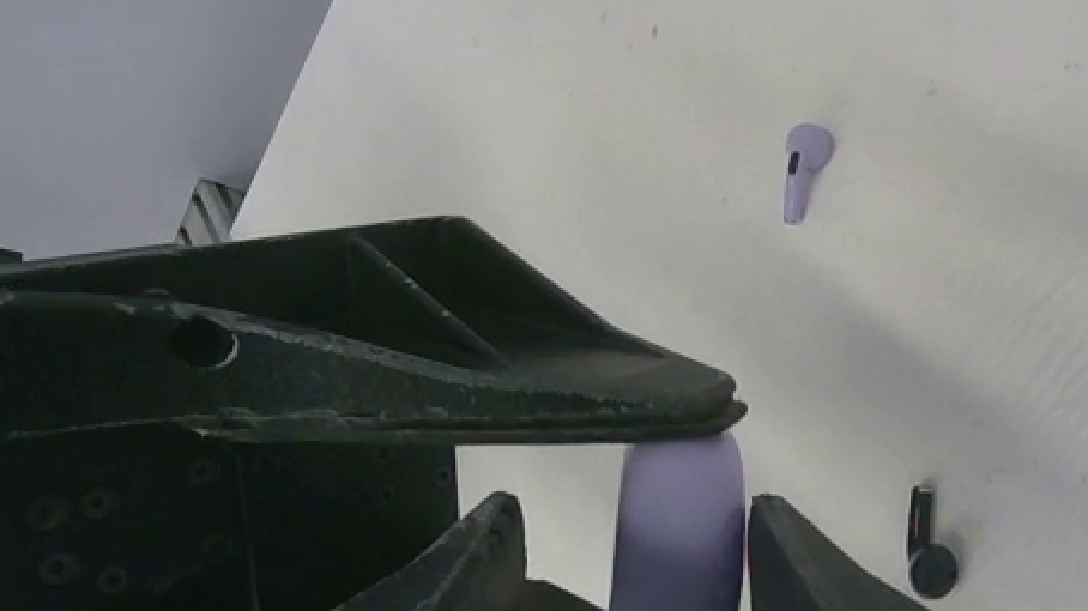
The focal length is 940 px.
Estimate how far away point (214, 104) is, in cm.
67.4
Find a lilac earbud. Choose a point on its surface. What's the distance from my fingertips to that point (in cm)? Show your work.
Where the fingertips would meet: pixel (636, 510), depth ≈ 14.9 cm
Lilac earbud: pixel (811, 142), depth ≈ 30.9 cm
Forward = object depth - fingertip depth = 30.9 - 14.9 = 16.0 cm
Right of the fingertips ≈ 5.6 cm
Down from the fingertips ≈ -10.3 cm
Total distance = √(forward² + right² + down²) = √(16.0² + 5.6² + (-10.3)²) = 19.8 cm
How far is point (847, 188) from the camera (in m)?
0.306
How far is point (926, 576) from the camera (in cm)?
26.2
